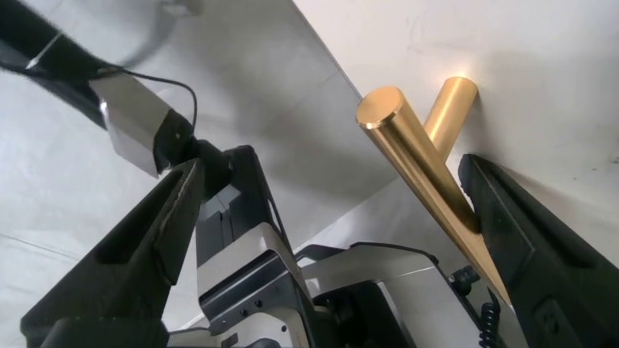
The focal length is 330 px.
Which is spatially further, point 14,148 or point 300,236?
point 300,236

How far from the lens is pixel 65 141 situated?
23.46 inches

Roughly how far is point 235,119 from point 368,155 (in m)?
0.347

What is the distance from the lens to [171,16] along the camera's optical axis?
543 mm

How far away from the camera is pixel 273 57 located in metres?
0.622

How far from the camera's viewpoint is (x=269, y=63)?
24.81 inches

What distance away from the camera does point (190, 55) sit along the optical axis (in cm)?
59.4

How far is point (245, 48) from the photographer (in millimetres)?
602

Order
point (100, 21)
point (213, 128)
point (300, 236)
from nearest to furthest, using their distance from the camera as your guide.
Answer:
1. point (100, 21)
2. point (213, 128)
3. point (300, 236)

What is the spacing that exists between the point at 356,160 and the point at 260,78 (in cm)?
33.3

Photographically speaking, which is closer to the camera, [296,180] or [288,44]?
[288,44]

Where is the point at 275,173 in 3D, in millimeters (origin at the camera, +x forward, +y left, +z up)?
(828, 86, 2)

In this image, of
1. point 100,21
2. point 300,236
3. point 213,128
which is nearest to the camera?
point 100,21

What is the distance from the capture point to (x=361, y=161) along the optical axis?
0.851 metres

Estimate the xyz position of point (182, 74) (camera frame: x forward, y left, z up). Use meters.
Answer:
(0.615, 0.240, 0.188)

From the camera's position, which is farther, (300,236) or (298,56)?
(300,236)

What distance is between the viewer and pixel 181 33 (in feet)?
1.850

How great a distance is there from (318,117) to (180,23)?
327 mm

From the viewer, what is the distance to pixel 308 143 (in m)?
0.781

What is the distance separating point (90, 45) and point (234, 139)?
309 mm

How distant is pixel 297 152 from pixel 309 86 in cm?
17.6

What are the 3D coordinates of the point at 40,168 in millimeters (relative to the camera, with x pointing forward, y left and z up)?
(615, 512, 11)

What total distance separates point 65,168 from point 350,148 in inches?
23.84
